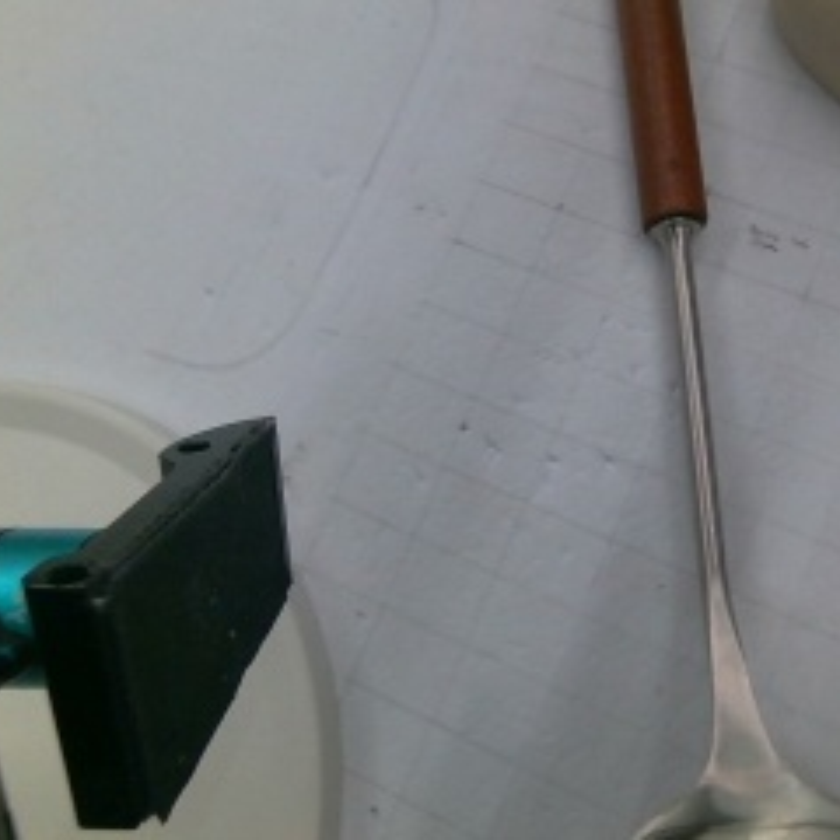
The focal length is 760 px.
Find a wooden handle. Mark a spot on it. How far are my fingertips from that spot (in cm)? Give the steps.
Where the fingertips would meet: at (586, 468), depth ~ 11.4 cm
Wooden handle: at (652, 43), depth ~ 20.2 cm
Forward = object depth - fingertip depth = 20.2 - 11.4 = 8.8 cm
Right of the fingertips ~ 2.5 cm
Down from the fingertips ~ -10.8 cm
Straight-line distance = sqrt(forward**2 + right**2 + down**2) = sqrt(8.8**2 + 2.5**2 + (-10.8)**2) = 14.2 cm
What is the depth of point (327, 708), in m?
0.186
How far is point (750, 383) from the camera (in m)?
0.198
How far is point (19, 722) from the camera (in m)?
0.187
